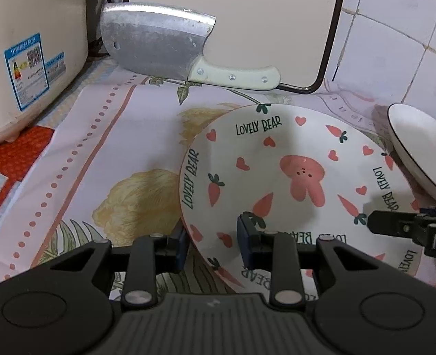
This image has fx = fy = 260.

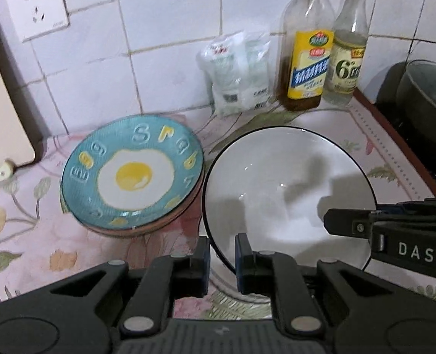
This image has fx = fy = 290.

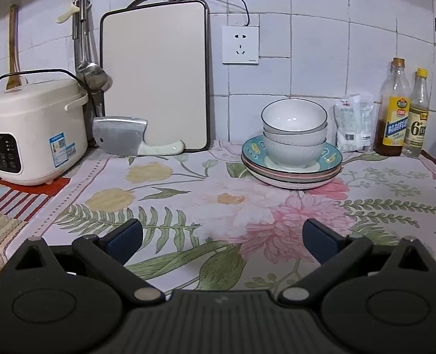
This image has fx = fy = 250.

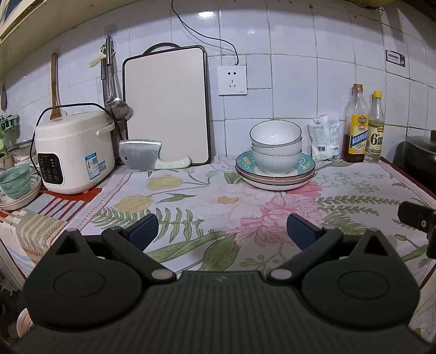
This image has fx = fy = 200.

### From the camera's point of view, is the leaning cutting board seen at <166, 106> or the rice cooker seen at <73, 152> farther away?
the leaning cutting board

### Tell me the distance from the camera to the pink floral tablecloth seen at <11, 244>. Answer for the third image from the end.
33.6 cm

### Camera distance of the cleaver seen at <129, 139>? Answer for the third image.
59.1 cm

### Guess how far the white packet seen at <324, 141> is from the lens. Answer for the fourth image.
57.3 cm

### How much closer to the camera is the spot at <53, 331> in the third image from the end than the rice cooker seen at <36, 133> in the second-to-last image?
35.3 cm

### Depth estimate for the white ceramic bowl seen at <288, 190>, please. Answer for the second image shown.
21.3 cm

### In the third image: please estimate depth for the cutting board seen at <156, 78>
54.9 cm

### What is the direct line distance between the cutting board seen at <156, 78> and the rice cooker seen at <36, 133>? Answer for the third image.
30.1 cm

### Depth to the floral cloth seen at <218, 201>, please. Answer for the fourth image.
42.6 cm

